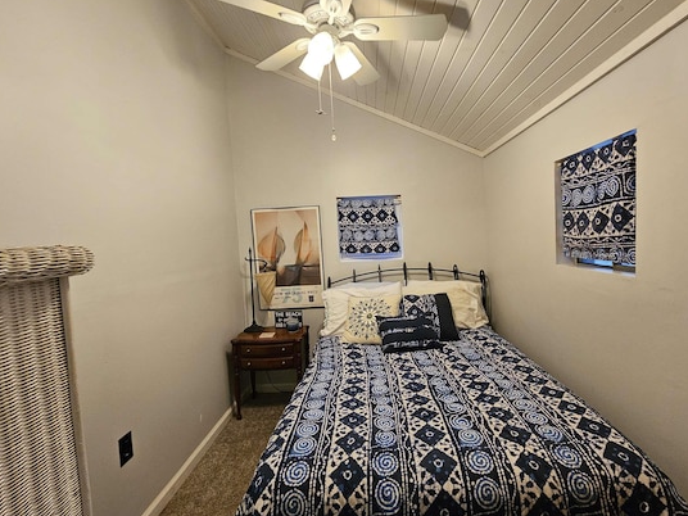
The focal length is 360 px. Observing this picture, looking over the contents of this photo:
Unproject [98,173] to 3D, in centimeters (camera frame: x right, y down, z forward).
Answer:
(-108, -37, 169)

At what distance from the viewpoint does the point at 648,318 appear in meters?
1.45

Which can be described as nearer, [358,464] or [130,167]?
[358,464]

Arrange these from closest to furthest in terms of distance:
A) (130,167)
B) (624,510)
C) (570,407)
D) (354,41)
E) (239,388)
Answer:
(624,510)
(570,407)
(130,167)
(354,41)
(239,388)

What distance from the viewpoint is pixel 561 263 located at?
7.14 feet

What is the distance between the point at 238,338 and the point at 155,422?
1101 millimetres

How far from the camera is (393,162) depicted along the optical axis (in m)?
3.33

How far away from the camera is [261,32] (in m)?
2.77

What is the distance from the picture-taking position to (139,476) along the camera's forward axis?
6.03 feet

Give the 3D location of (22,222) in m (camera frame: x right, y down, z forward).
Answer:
(-1.10, -0.12, 1.32)

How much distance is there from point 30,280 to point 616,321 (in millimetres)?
2215

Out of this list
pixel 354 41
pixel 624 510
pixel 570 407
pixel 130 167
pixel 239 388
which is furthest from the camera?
pixel 239 388

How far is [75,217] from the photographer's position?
1.55 meters

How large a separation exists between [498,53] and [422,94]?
0.83m

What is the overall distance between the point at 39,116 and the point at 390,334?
2.12 meters

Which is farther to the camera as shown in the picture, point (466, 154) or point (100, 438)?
point (466, 154)

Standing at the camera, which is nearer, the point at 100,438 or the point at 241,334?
the point at 100,438

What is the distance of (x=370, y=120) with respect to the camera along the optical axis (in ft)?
10.9

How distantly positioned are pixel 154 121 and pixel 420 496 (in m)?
2.31

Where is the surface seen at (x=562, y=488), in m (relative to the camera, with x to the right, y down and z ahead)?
(0.74, 0.77, 1.14)

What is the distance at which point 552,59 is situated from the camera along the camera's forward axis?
1.73 meters

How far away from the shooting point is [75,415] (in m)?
1.04

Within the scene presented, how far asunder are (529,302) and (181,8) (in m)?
3.16
